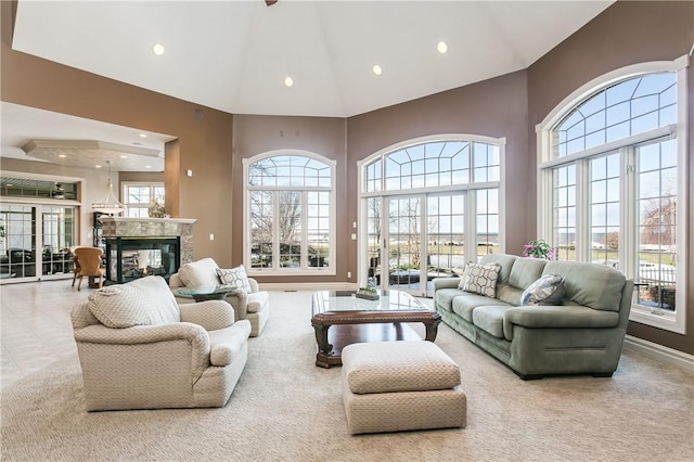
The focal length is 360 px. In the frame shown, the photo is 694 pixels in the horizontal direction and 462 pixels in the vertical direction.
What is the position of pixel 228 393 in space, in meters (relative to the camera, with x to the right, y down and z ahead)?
(-0.84, 1.15, 2.56)

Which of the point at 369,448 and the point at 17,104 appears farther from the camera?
the point at 17,104

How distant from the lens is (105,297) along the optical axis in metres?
2.44

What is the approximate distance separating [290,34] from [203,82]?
1.79 meters

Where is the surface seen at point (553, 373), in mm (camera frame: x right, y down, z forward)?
(1713, 1182, 3000)

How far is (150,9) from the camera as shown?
5.10 meters

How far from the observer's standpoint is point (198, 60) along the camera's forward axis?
6.10 meters

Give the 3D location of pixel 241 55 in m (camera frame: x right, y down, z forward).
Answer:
(-1.89, -3.12, 6.45)

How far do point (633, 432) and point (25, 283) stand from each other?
453 inches

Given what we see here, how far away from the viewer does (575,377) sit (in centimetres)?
304

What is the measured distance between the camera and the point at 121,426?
7.48ft

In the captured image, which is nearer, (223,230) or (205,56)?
(205,56)

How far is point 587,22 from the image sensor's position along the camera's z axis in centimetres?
436

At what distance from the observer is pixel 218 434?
220 centimetres

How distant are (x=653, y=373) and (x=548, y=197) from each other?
8.74 ft

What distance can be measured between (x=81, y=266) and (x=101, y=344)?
6579 mm

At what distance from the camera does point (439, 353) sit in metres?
2.44

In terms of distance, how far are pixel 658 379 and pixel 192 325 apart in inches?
148

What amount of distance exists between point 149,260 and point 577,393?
21.9 ft

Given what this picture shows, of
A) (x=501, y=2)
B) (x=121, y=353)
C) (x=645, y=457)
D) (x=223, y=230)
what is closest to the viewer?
(x=645, y=457)

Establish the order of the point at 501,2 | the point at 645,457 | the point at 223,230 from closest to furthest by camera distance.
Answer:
the point at 645,457 < the point at 501,2 < the point at 223,230

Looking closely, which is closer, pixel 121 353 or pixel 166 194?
pixel 121 353

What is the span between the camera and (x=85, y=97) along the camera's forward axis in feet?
18.0
